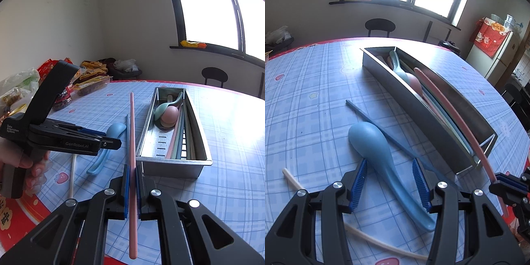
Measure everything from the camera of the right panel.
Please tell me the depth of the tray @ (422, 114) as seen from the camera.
154 mm
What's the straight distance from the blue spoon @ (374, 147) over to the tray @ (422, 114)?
74 mm
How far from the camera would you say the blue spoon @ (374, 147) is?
120 mm
